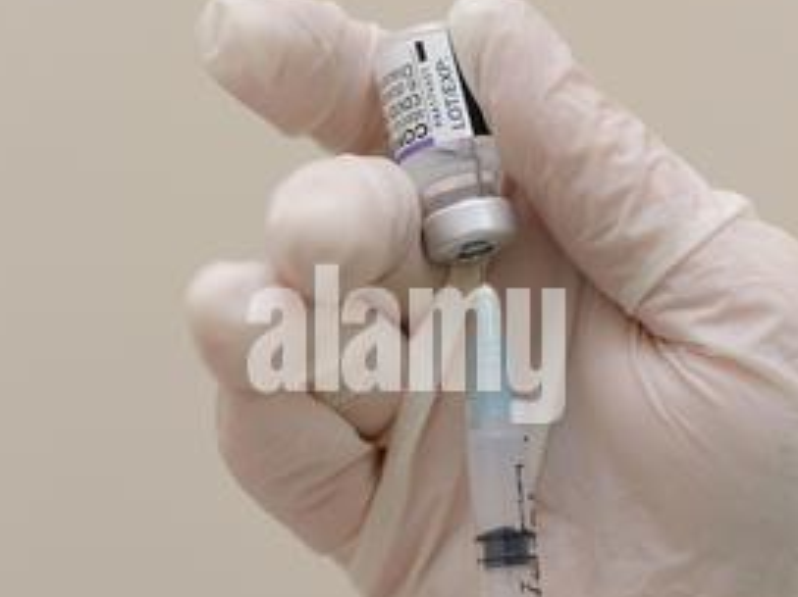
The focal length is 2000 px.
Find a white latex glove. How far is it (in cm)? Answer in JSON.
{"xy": [649, 433], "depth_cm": 30.2}
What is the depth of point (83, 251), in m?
0.355
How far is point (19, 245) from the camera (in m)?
0.351
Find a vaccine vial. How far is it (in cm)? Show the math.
Pixel: (443, 145)
Edge pixels: (404, 30), (478, 260)
Size in the image = sqrt((478 - 404)^2 + (260 - 30)^2) = 242 px
Actual size ≈ 3.4 cm
Depth = focal length * actual size / size in the image = 2000 * 3.4 / 242 = 28.1 cm
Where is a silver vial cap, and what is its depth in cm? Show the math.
Pixel: (469, 230)
Edge pixels: (425, 248), (513, 213)
Size in the image = sqrt((513 - 425)^2 + (248 - 213)^2) = 95 px
Actual size ≈ 1.3 cm
Depth = focal length * actual size / size in the image = 2000 * 1.3 / 95 = 27.4 cm
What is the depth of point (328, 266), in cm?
26.7
